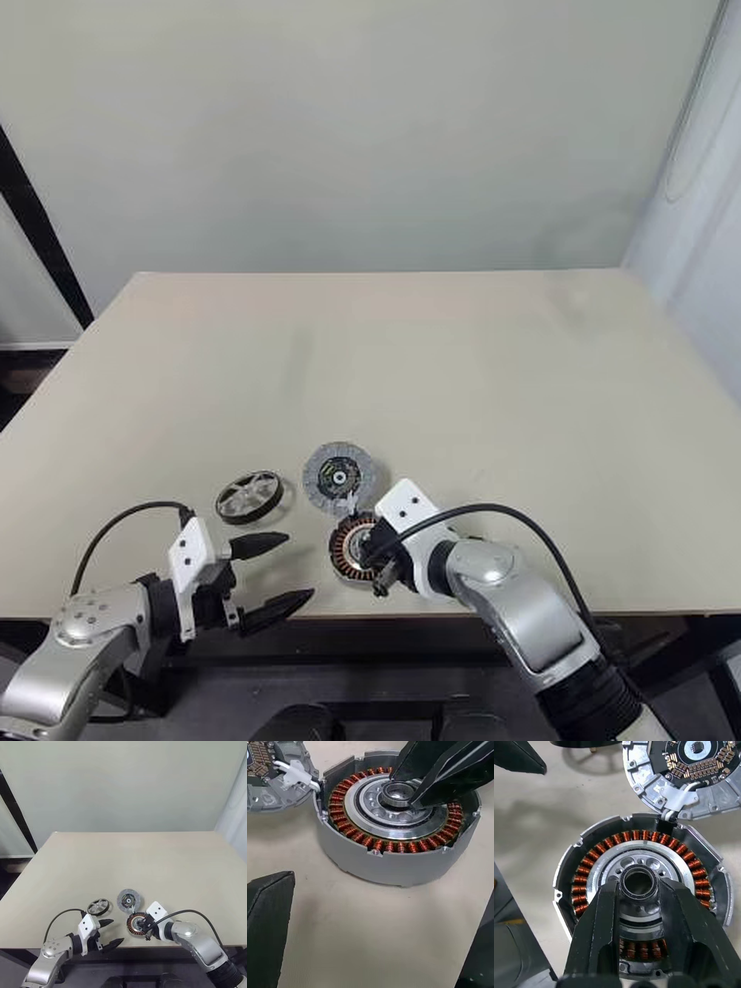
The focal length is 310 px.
Comparing how far the surface at (487,843) and the surface at (462,929) are from the camera, the farther is the surface at (487,843).
In the real scene, the motor housing at pixel (397,822) and the surface at (330,987) are separated by eight centimetres, point to point.
The range from the camera to the motor housing at pixel (397,822) is sixteen centimetres.
